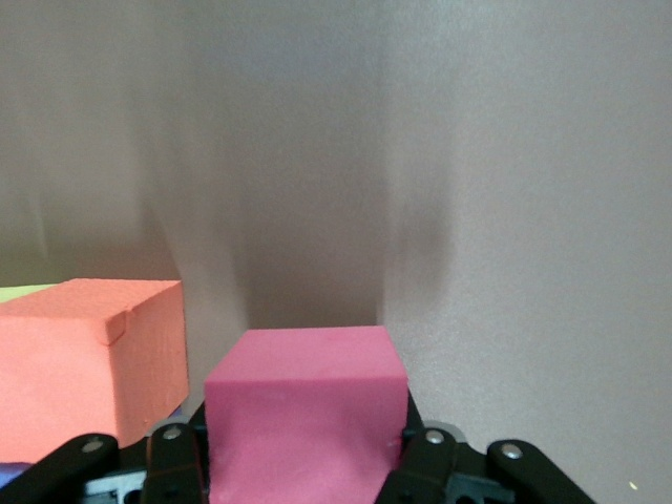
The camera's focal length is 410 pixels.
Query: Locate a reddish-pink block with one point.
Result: column 305, row 404
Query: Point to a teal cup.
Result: not in the image
